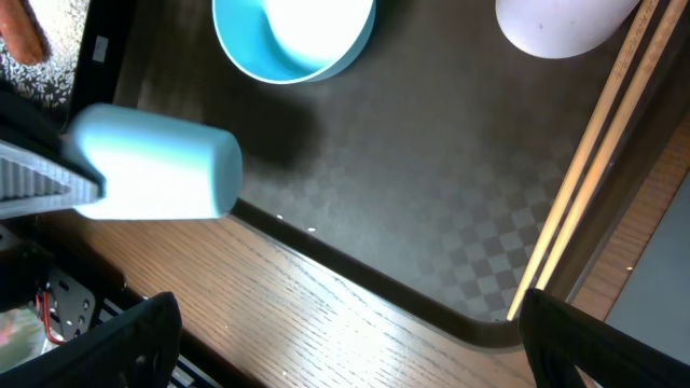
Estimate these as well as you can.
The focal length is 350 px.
(1) Compute the lateral displacement of the small light-blue bowl located at [293, 41] from the center of the fingertips. I need it in meters. A rough figure will do.
Solution: 0.04 meters to the left.
(2) At what distance from the camera does the small light-blue bowl located at [293, 41] appear in meters? A rough figure will do.
Solution: 0.28 meters.
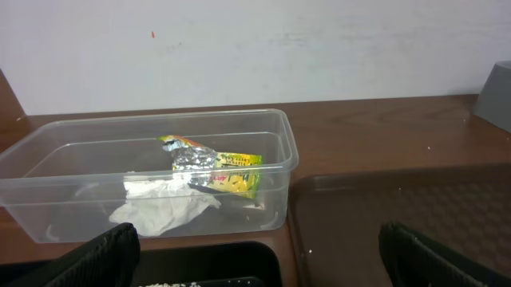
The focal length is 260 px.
(3) Compute the lateral displacement of the brown serving tray located at [449, 202] from the center of the fingertips. I need it in meters. A rough figure will do.
Solution: 0.24 meters to the right.
(4) At what distance from the camera does the brown serving tray located at [449, 202] appear in meters? A rough figure will do.
Solution: 0.32 meters.
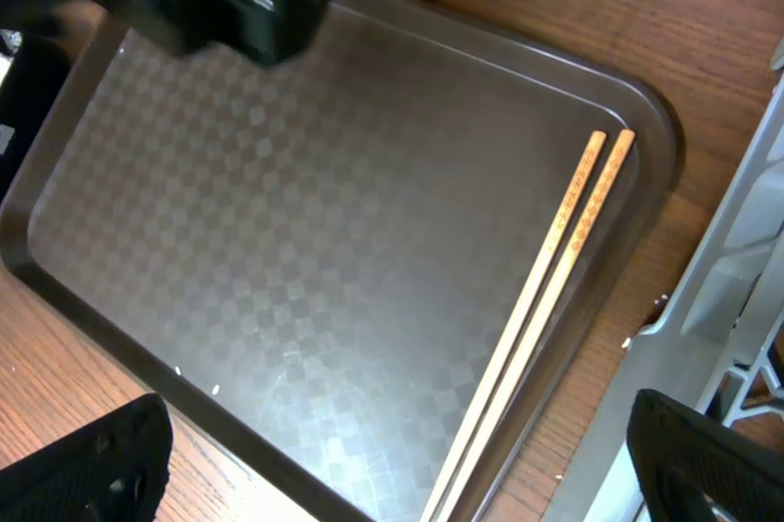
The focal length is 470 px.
(5) Compute the lateral displacement of the white barcode sticker located at [6, 131] from the center of the fingertips. I need it in meters. A rough figure will do.
Solution: 0.30 meters to the left.
(6) At what distance from the camera does the white barcode sticker located at [6, 131] appear in meters? A rough figure will do.
Solution: 0.36 meters.
